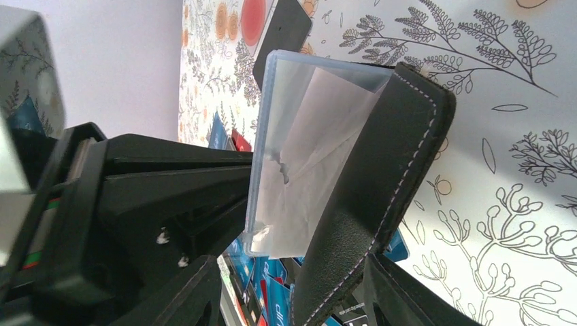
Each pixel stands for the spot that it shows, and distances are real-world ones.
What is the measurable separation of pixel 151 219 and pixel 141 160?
0.03 m

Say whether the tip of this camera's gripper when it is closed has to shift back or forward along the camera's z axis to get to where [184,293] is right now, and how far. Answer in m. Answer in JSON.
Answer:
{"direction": "back", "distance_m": 0.028}

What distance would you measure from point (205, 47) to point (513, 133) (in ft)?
1.28

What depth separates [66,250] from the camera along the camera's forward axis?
91mm

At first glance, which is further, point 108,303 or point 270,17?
point 270,17

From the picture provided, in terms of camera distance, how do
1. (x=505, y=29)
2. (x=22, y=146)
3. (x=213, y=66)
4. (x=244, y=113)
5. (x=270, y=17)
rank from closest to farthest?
(x=22, y=146) → (x=505, y=29) → (x=270, y=17) → (x=244, y=113) → (x=213, y=66)

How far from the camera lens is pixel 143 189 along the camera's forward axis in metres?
0.11

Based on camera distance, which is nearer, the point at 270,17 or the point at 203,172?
the point at 203,172

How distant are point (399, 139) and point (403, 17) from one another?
8.8cm

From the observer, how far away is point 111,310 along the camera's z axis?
0.341 ft

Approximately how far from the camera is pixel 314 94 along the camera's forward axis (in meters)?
0.10

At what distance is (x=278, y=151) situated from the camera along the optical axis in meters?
0.11

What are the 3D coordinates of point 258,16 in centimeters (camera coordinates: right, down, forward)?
(-2.8, -13.5, 26.3)

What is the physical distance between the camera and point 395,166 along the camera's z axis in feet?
0.28

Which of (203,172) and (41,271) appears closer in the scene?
(41,271)

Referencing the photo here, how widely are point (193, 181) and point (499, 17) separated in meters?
0.13

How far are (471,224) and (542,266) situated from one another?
26 millimetres

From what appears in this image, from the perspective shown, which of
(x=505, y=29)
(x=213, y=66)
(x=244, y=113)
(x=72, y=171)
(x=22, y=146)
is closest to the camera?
(x=22, y=146)

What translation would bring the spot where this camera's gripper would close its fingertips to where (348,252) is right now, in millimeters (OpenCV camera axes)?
(18, -5, 2)

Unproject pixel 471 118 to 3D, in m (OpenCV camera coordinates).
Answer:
(0.074, -0.019, 0.117)

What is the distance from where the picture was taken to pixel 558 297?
9.8cm

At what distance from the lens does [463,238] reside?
123 mm

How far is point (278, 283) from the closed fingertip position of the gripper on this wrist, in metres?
0.18

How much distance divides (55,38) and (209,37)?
27.4cm

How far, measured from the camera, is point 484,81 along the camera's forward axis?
11.2 centimetres

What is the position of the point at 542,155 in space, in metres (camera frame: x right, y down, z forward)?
(0.086, -0.003, 0.099)

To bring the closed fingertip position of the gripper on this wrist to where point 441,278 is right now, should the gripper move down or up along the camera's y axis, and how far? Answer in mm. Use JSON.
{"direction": "down", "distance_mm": 18}
